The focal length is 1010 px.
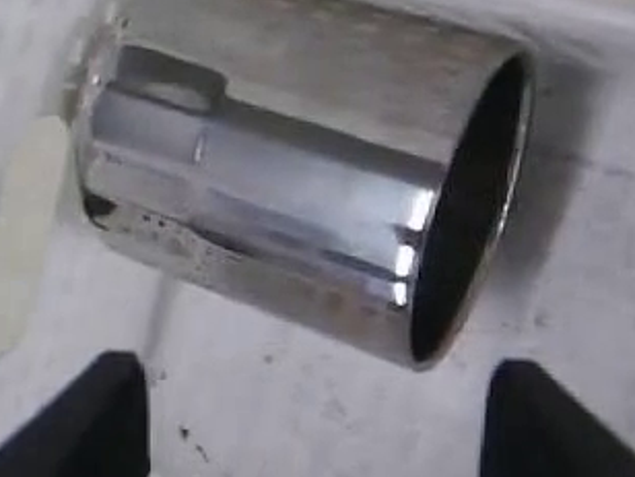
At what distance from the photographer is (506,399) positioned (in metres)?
0.110

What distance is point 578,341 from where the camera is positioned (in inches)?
8.84

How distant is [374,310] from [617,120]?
0.073m

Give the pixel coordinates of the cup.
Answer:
(304, 184)

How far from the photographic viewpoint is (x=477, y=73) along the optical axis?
17.6cm

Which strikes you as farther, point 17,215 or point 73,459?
point 17,215

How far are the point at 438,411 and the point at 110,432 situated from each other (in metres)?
0.149

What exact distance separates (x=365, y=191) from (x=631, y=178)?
7.2 centimetres

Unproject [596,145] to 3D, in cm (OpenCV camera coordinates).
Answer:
(5.9, -2.0, 21.8)

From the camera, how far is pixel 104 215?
202 millimetres

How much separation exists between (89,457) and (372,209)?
0.291 ft

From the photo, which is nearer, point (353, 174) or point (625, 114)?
point (353, 174)

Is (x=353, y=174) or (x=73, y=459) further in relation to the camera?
(x=353, y=174)

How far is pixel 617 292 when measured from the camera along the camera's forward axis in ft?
0.722

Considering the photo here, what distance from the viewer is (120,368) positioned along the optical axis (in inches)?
4.36

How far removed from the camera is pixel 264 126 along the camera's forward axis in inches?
7.08

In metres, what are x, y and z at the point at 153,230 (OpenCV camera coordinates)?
(-0.032, -0.002, 0.197)

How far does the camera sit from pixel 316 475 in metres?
0.254
